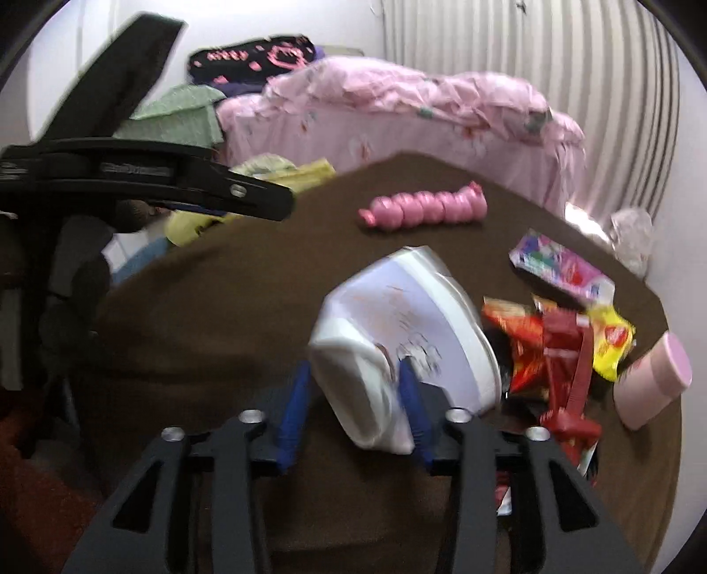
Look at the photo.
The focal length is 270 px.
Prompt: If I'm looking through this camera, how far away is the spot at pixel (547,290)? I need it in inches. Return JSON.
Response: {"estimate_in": 8.2}

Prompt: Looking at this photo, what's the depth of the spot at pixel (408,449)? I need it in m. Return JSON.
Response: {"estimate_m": 0.106}

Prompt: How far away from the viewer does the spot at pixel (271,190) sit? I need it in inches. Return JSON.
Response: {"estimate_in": 4.7}

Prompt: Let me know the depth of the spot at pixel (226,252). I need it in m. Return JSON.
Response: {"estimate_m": 0.212}

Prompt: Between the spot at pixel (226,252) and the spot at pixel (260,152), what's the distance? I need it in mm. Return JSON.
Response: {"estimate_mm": 1161}

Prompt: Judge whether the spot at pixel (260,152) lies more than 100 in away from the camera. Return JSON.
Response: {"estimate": false}

